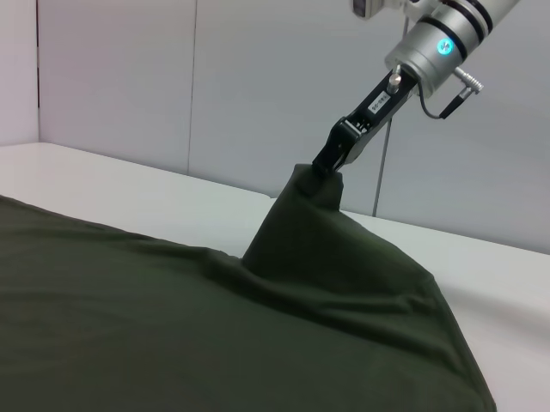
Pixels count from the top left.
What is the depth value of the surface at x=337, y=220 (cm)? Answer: 55.2
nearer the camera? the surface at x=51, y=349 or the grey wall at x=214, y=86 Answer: surface at x=51, y=349
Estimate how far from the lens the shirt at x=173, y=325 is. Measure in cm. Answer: 47.5
